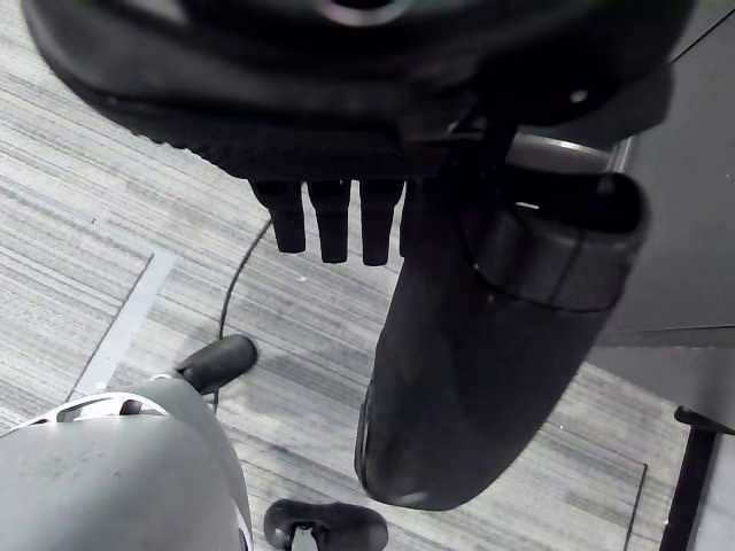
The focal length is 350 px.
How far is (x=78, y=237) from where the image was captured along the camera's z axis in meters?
0.579

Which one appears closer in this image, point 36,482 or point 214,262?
point 36,482

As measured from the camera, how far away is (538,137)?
0.188ft

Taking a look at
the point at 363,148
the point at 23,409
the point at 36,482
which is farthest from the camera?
the point at 23,409

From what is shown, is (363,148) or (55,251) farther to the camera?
(55,251)

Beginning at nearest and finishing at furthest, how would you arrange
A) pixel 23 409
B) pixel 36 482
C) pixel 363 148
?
pixel 363 148 → pixel 36 482 → pixel 23 409

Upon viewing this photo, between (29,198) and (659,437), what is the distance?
1.194 meters

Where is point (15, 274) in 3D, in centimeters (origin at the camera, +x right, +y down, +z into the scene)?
(-60.0, -2.7, 56.0)

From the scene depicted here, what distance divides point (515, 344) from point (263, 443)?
0.588 metres

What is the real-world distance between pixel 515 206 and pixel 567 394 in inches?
27.44

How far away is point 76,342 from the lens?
0.561 meters

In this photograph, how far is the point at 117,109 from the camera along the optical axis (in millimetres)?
52

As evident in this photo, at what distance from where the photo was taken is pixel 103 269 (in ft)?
1.897

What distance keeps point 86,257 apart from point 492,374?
727mm

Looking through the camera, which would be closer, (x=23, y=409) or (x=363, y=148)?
(x=363, y=148)

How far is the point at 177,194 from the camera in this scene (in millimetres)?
606

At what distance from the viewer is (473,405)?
0.233ft

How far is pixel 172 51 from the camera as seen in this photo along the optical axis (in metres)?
0.043

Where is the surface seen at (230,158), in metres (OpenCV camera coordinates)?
(-0.030, -0.026, 0.068)

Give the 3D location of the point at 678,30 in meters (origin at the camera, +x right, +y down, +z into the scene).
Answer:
(0.043, -0.038, 0.050)

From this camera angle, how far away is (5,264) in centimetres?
56.0

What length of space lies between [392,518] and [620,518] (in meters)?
0.412

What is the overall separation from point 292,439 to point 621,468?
1.934ft
